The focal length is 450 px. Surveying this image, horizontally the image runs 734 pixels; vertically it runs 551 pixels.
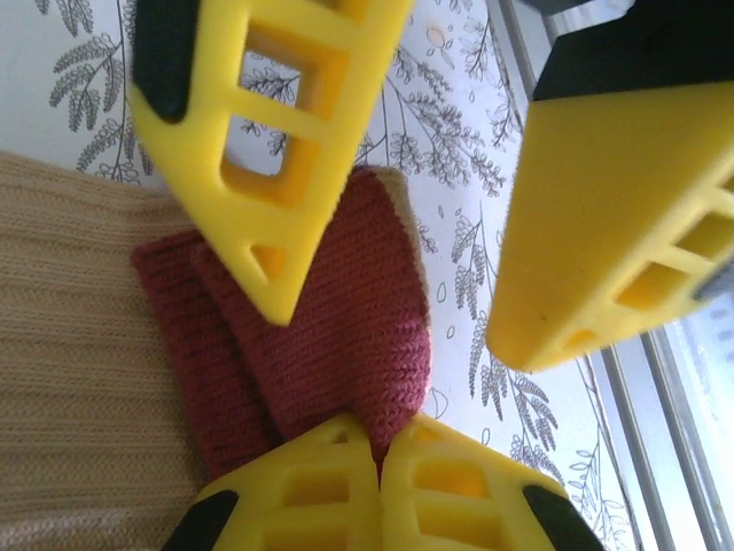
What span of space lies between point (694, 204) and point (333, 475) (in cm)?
6.9

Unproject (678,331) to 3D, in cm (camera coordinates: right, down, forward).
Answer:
(14.5, 2.6, 20.9)

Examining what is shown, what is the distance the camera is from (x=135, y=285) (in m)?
0.101

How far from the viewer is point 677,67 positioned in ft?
0.233

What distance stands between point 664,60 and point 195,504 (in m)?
0.100

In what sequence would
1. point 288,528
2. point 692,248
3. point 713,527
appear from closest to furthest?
point 288,528 → point 692,248 → point 713,527

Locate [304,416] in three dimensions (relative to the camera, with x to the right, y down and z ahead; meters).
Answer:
(-0.013, 0.028, 0.089)

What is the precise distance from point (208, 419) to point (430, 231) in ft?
0.303

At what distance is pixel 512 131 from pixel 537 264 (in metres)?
0.116

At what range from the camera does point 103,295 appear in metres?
0.097

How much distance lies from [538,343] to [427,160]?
93mm

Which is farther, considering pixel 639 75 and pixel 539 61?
pixel 539 61

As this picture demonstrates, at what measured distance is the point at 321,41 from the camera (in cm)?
4.6

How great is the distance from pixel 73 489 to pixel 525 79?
218 millimetres

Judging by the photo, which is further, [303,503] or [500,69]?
[500,69]

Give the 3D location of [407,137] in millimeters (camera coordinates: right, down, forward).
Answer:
(13, -49, 158)

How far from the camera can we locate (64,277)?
0.095 metres

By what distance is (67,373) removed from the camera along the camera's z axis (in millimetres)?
91

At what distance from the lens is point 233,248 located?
0.061m

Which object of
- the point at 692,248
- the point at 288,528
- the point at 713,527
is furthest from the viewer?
the point at 713,527

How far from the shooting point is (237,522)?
0.057 meters

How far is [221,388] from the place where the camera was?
9.3 cm

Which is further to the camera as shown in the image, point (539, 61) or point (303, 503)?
point (539, 61)
